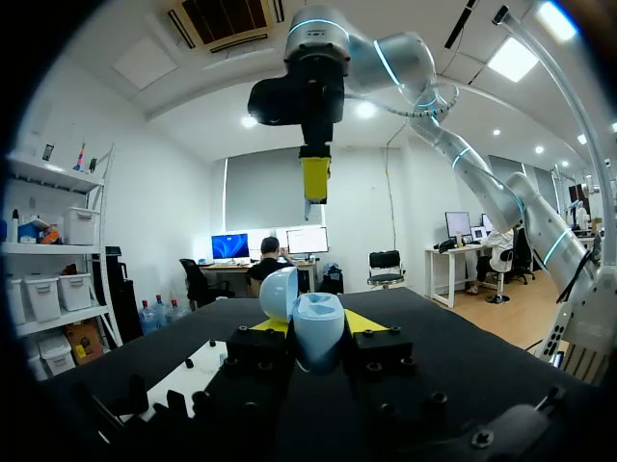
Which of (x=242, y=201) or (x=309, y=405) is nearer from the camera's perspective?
(x=309, y=405)

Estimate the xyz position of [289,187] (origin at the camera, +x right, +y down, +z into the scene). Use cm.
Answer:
(-43.0, -72.5, 299.3)

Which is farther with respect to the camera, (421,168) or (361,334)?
(421,168)

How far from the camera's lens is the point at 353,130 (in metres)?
2.540

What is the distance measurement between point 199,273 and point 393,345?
2276 millimetres

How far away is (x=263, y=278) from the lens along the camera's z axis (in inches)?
63.69

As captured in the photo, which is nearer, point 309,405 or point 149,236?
point 309,405

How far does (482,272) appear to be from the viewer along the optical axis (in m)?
1.981

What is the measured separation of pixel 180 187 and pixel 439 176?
373.2 centimetres

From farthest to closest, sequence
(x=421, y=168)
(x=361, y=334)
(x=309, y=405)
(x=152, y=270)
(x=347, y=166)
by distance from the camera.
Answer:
(x=347, y=166)
(x=421, y=168)
(x=152, y=270)
(x=309, y=405)
(x=361, y=334)

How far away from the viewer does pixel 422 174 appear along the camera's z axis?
260.7 cm

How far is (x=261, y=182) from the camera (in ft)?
9.908

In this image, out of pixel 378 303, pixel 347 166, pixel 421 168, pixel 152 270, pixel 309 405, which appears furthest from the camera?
pixel 347 166

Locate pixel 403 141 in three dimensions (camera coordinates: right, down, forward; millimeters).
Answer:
(1370, -1499, 2814)

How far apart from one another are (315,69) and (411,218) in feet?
9.717

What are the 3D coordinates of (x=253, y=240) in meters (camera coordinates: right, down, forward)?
(-0.976, 0.076, 2.942)

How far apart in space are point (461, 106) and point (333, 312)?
286.0 centimetres

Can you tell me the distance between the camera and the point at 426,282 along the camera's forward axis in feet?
8.053

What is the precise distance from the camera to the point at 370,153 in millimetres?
2989

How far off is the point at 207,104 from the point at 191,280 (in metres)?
1.958

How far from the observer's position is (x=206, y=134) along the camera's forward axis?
7.132ft

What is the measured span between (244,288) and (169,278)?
106.3 centimetres

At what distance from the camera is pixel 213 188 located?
3055 millimetres
